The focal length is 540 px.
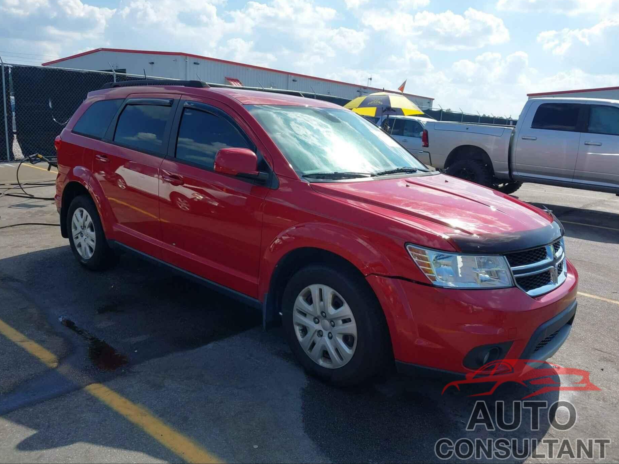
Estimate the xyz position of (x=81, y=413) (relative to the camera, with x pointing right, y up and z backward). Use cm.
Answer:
(-128, -102, -301)

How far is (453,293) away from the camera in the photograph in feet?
9.42

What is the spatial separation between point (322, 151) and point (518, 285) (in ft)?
5.46

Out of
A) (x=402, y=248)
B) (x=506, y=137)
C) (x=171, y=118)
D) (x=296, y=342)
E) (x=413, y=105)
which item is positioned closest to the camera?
(x=402, y=248)

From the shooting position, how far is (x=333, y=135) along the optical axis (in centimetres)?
418

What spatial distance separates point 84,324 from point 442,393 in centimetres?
272

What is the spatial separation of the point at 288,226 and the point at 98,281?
2.57 meters

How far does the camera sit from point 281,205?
3.53m

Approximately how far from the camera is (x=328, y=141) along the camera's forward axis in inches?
161

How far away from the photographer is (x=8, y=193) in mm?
9212

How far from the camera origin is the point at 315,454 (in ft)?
9.10

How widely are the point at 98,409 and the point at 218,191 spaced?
64.5 inches

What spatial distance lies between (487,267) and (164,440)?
77.1 inches

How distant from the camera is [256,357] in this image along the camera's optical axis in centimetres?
381

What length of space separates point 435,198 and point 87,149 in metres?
3.44

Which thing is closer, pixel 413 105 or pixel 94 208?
pixel 94 208

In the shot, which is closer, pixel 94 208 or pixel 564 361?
pixel 564 361

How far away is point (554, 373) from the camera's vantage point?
3.81 meters

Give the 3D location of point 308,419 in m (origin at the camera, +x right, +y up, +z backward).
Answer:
(-0.01, -1.07, -3.07)

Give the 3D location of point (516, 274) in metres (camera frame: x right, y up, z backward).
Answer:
(1.17, -0.24, -3.05)

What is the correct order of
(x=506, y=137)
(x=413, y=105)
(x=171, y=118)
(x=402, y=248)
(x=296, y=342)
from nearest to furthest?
(x=402, y=248) → (x=296, y=342) → (x=171, y=118) → (x=506, y=137) → (x=413, y=105)

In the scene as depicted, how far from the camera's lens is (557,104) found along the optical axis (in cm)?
1051

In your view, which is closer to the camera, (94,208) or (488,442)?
(488,442)
